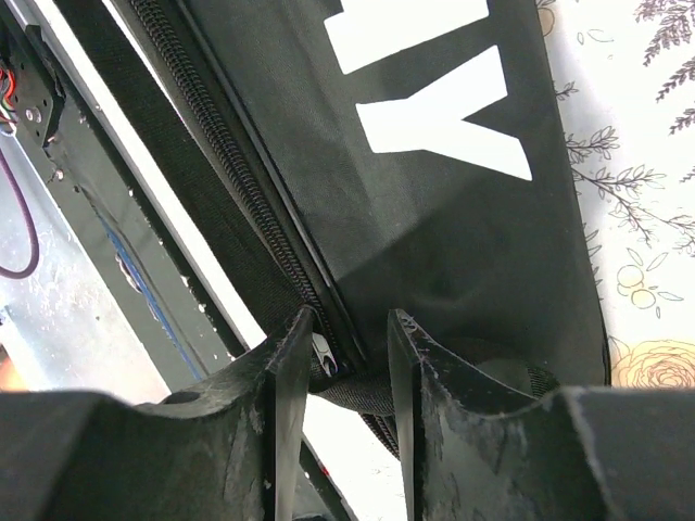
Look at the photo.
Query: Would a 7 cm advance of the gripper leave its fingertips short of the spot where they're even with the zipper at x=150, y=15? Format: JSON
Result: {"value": true}
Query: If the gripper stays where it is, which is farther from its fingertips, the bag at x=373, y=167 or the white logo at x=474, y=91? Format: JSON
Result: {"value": "white logo"}
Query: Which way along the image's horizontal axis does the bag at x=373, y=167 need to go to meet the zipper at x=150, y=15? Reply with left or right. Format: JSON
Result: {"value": "left"}
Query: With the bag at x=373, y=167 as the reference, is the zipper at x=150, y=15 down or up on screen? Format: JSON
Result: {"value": "up"}
